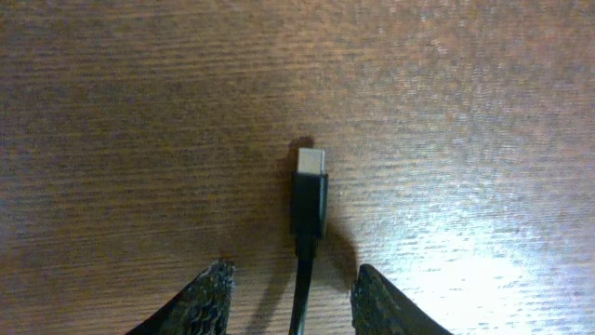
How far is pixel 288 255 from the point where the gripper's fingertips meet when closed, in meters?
0.007

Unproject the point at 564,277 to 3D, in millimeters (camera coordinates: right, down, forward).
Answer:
(94, 39, 104)

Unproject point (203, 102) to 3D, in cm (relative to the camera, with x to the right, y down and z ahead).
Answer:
(-2.6, -1.8, 8.7)

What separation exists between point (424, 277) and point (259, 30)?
9.5 centimetres

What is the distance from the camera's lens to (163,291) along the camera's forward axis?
3.95 inches

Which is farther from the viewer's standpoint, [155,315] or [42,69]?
[42,69]

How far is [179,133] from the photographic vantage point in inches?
3.49

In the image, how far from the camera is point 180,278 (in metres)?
0.099

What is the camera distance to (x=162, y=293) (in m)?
0.100

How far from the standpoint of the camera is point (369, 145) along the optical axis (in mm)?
91

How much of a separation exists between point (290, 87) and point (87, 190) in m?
0.069

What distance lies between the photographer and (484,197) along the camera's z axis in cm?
9.6

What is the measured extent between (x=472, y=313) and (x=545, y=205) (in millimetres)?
44

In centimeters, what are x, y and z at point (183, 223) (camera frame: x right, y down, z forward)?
(-3.5, 1.8, 9.5)

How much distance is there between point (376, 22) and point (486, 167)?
0.056 metres

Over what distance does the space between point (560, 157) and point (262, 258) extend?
10.0cm

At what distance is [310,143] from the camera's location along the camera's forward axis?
0.296 ft

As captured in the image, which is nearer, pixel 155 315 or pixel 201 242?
pixel 155 315

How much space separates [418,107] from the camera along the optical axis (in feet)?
0.294

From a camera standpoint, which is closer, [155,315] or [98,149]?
[155,315]

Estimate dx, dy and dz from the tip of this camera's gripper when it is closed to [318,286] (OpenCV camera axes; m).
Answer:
(0.008, 0.005, 0.007)

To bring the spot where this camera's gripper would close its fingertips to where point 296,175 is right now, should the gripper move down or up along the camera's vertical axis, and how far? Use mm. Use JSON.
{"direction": "up", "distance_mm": 32}

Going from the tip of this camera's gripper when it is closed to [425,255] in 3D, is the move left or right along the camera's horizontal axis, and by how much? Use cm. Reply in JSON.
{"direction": "right", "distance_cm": 4.4}

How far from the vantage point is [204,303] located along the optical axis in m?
0.071

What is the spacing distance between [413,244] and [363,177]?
29mm
